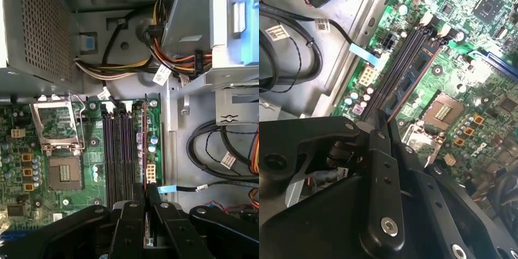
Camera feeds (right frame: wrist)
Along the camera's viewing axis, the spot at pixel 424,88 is 24.7 cm out.
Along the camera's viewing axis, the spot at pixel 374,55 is 20.5 cm out.
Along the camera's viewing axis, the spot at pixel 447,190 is 10.4 cm out.
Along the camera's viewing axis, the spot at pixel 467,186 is 32.7 cm out.
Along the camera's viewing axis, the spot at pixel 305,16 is 20.2 cm out.
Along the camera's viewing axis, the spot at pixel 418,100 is 25.2 cm out.
